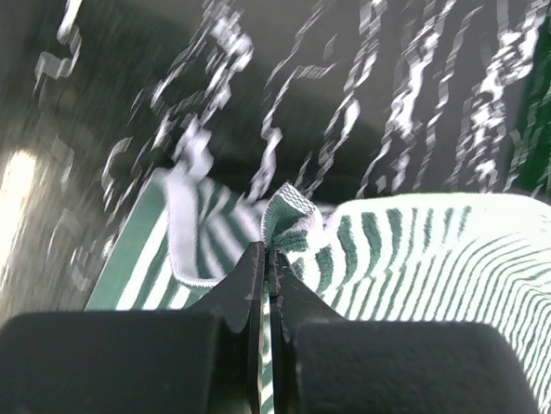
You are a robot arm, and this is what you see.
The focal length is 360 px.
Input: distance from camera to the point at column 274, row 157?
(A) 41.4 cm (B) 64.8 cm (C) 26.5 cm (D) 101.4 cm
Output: C
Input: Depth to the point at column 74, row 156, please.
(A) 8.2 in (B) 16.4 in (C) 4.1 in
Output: A
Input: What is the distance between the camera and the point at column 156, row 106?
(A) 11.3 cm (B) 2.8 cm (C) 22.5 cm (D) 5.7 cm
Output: C
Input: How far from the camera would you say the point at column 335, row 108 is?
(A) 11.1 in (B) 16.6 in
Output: A
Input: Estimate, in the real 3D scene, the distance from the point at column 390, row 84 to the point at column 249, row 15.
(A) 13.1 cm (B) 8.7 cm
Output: A
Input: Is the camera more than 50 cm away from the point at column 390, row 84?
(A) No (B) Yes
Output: A
